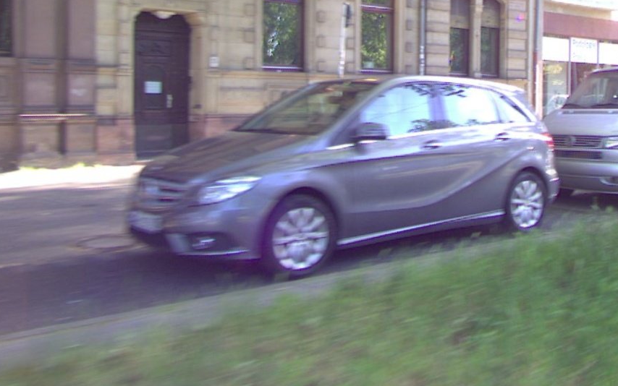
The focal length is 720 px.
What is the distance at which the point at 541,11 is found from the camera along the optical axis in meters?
19.1

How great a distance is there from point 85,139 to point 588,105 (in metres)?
8.32

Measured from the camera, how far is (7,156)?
12207 mm

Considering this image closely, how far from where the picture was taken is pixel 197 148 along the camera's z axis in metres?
5.78

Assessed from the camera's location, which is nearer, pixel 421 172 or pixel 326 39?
pixel 421 172

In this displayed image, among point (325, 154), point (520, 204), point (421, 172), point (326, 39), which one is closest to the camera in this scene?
point (325, 154)

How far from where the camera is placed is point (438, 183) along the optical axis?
6.20m

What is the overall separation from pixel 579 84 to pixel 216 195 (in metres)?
6.53

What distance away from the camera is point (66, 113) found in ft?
40.6

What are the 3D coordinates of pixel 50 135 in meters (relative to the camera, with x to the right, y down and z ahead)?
(-4.28, -0.95, 12.38)

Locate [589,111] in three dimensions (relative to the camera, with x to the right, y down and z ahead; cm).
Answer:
(362, -99, 895)

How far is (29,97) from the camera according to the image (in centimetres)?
1216

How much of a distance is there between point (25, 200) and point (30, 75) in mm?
3413

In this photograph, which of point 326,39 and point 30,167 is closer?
point 30,167

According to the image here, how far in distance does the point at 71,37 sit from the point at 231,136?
7.68 meters

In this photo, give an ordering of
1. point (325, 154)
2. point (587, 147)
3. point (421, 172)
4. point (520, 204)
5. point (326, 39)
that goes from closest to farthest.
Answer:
point (325, 154)
point (421, 172)
point (520, 204)
point (587, 147)
point (326, 39)

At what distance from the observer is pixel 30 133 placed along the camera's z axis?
12.2m

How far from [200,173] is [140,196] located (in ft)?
2.47

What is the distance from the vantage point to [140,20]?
44.8ft

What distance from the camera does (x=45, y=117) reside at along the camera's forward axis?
482 inches

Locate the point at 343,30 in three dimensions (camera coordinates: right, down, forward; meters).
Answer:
(0.77, -3.43, 15.54)

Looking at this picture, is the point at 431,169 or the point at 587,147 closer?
the point at 431,169

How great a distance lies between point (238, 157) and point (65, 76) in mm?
8154
